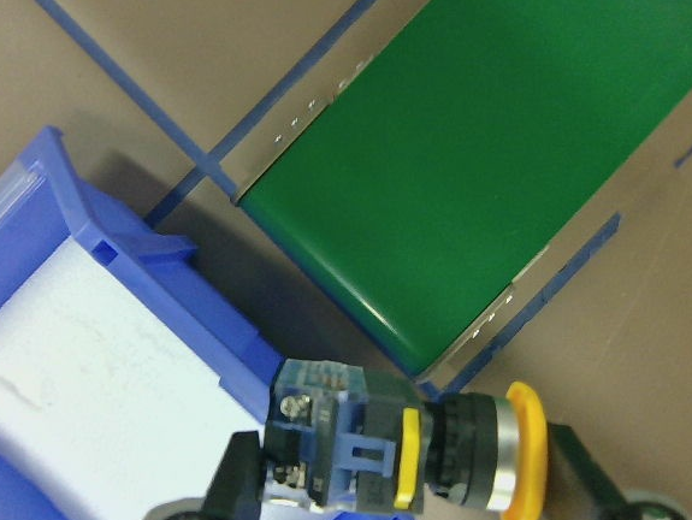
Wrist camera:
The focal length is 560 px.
(1) Which sits in front relative to the camera, the spot at pixel (x=401, y=136) or the spot at pixel (x=546, y=283)?
Solution: spot at pixel (x=401, y=136)
(2) From the camera, how far is the spot at pixel (x=469, y=206) (millimetres)? Number only.
Solution: 331
(3) is the camera less than 300 mm away from the spot at pixel (x=605, y=468)
Return a boolean.
Solution: False
(4) Length of the straight line joining the spot at pixel (x=605, y=468) and the spot at pixel (x=469, y=206) (millimetres)? Number only.
Solution: 232
(5) What's the depth of the spot at pixel (x=536, y=108) in this frame (millimetres)? Number only.
Solution: 330
(6) please estimate depth for the spot at pixel (x=189, y=443)
Use millimetres. Number only.
Solution: 375
(7) Is the spot at pixel (x=624, y=278) less than 300 mm away from where the picture was taken? Return a boolean.
Solution: False
(8) Let me check the distance from the spot at pixel (x=401, y=136) to the spot at pixel (x=536, y=108). Use millimetres. Number only.
Solution: 82
